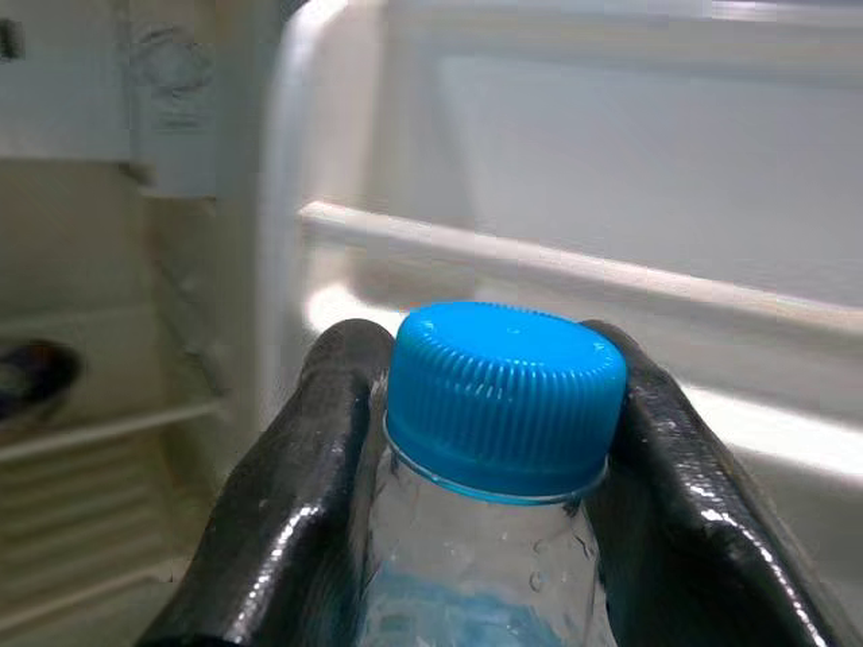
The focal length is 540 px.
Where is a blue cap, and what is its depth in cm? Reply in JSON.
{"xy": [504, 398], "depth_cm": 5.9}
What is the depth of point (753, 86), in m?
0.193
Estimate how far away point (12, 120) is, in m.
0.316
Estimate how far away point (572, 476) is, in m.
0.063
